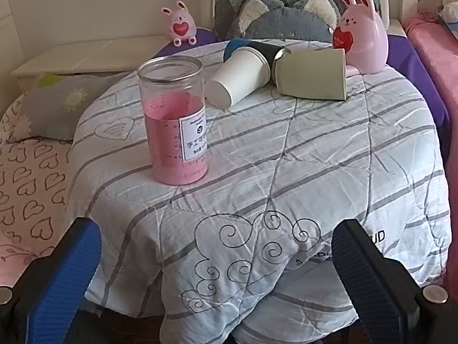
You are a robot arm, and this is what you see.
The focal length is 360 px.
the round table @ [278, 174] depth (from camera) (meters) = 0.39
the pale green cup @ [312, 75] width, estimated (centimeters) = 8
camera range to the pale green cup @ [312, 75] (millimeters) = 497
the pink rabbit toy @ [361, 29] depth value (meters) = 0.55
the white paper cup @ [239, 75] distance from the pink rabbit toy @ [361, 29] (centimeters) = 23
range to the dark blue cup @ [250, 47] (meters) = 0.58
